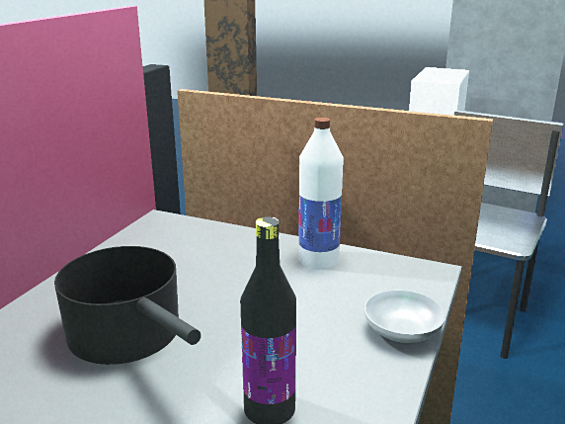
The bottle near (320, 199) is at a depth of 47.0 inches.
Along the camera's viewing axis, the pot near (125, 320) is 37.2 inches out.
The Euclidean distance from the bowl near (404, 315) to the bottle near (320, 199) measures 11.0 inches.
The spot at pixel (133, 228) appears at a camera distance of 56.7 inches.
The camera sees the spot at pixel (262, 239) at a depth of 29.8 inches.
In the depth comparison of the bowl near (404, 315) and the spot at pixel (112, 329), the closer one is the spot at pixel (112, 329).
The actual distance between the spot at pixel (133, 228) and the pot near (125, 320) is close to 20.6 inches.
